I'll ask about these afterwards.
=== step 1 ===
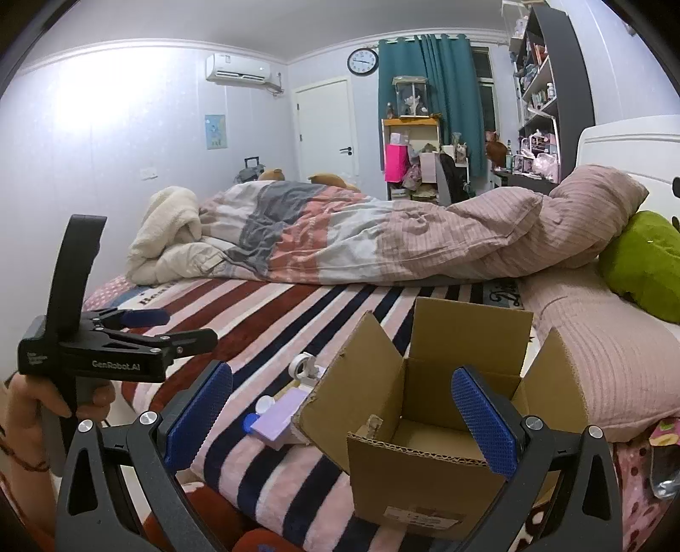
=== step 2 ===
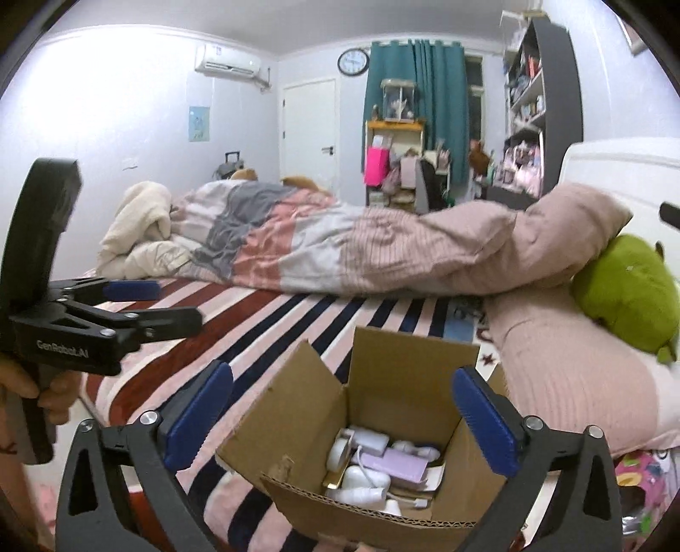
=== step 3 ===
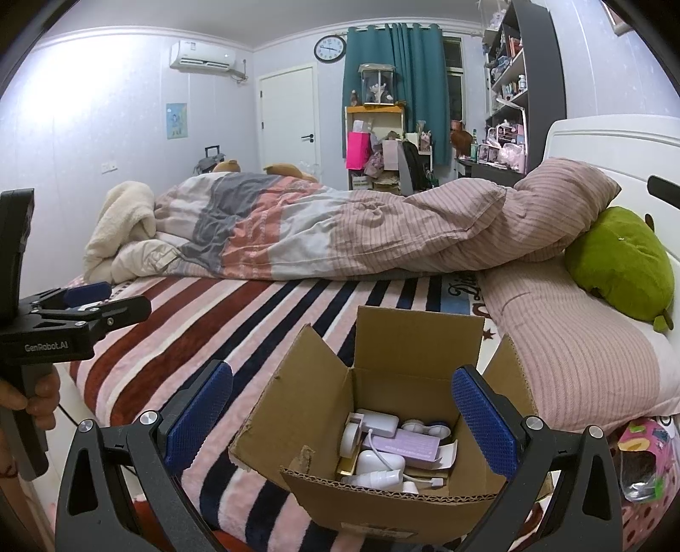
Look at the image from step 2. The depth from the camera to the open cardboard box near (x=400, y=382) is 0.25 metres.
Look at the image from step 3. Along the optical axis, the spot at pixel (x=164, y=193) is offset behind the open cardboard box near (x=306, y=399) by 0.57 metres.
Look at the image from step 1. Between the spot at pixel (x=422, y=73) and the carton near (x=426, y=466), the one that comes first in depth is the carton near (x=426, y=466).
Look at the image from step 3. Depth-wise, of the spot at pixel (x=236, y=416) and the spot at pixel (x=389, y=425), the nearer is the spot at pixel (x=389, y=425).
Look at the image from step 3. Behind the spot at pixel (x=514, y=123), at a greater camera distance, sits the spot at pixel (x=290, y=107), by 1.35 metres.
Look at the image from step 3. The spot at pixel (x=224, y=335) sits 0.47 metres from the camera.
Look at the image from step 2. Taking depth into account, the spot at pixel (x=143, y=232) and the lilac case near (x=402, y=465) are 0.96 metres apart.
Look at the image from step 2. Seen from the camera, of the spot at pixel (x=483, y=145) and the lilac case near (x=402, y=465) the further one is the spot at pixel (x=483, y=145).
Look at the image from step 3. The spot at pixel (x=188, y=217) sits 0.75 metres from the camera.
